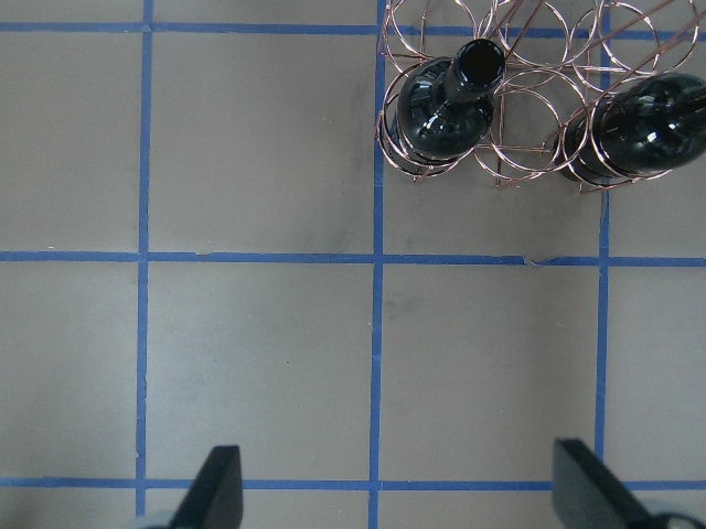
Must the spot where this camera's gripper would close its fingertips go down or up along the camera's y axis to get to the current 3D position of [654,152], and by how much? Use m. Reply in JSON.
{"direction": "up", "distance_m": 0.140}

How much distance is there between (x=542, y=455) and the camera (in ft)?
1.77

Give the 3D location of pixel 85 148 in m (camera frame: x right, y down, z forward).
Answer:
(-0.285, -0.117, 0.528)

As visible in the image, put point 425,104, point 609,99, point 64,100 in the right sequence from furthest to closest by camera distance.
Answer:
point 64,100, point 609,99, point 425,104

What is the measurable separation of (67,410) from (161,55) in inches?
15.10

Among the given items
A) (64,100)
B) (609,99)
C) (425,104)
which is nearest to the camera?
(425,104)

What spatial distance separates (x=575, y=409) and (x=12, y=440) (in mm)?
593

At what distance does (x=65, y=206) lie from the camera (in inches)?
20.81

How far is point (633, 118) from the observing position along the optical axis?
1.249ft

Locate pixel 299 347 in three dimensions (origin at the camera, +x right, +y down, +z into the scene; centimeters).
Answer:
(-6.3, 9.1, 53.4)

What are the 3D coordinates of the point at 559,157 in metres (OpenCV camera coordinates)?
(0.201, -0.105, 0.511)

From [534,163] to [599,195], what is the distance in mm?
77

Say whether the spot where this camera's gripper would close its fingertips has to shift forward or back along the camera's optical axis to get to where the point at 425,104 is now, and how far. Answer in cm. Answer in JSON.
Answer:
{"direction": "forward", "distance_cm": 19.7}

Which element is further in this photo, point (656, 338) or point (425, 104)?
point (656, 338)

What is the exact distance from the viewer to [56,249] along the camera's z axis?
0.53 m

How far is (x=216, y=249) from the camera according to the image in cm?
53.1

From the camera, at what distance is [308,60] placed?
1.740 ft

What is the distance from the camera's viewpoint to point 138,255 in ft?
1.74

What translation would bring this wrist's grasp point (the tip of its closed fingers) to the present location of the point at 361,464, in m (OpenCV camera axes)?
(-0.009, 0.154, 0.377)

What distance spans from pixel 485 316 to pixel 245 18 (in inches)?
15.76

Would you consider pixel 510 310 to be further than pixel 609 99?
Yes

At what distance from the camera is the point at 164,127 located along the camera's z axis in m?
0.53

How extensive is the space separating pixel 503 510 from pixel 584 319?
0.724ft

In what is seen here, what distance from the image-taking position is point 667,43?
20.16 inches

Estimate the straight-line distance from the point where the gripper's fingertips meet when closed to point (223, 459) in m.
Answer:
0.05

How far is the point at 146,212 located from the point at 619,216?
496 millimetres

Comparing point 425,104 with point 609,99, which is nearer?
point 425,104
